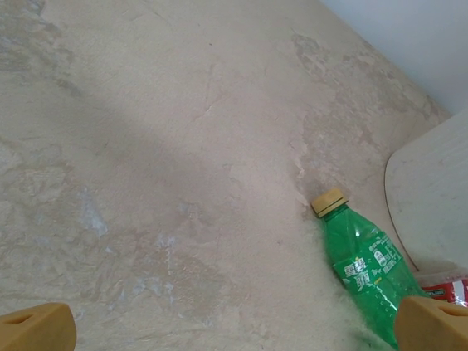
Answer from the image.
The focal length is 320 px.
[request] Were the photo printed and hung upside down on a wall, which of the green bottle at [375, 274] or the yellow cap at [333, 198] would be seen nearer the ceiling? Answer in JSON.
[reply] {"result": "the green bottle"}
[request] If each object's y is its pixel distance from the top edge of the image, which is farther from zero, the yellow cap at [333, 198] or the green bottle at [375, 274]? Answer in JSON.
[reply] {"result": "the green bottle"}
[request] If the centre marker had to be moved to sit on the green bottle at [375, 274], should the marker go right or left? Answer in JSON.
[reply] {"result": "right"}
